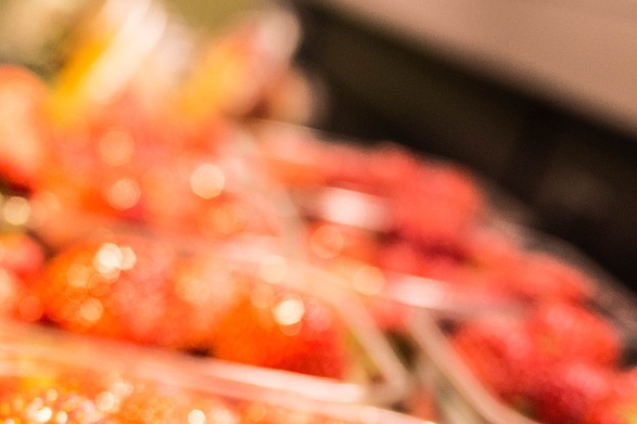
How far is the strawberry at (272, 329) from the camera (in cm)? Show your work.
Edge pixels: (214, 331), (349, 355)
Actual size ≈ 4.4 cm
Size in pixels = √((349 - 214)² + (355 - 331)²) = 137 px
Focal length ≈ 1620 px
Distance from the camera = focal length · actual size / size in pixels = 1620 · 4.4 / 137 = 52.0 cm
